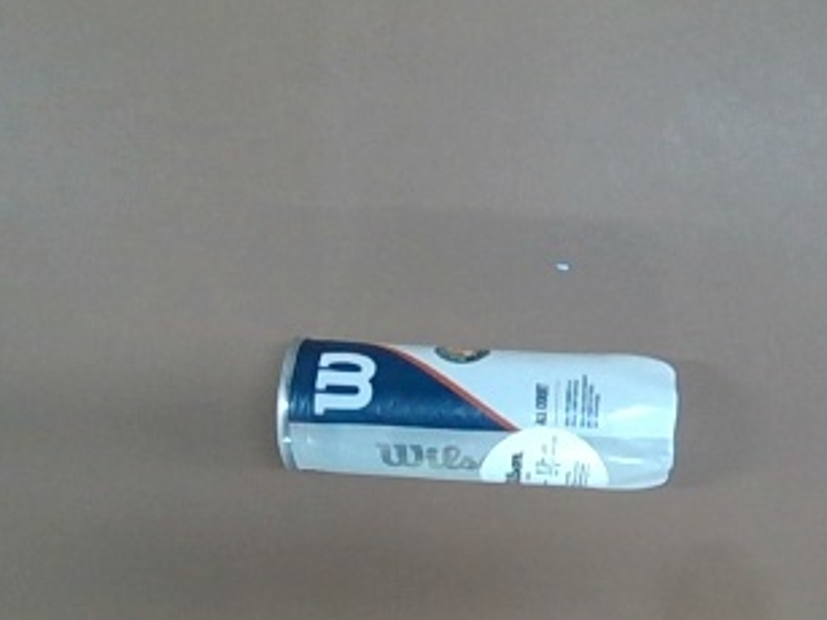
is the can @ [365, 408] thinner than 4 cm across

no

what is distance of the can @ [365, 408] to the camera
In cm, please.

The depth is 54.6 cm.

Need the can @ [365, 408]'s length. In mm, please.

Maybe 210 mm.

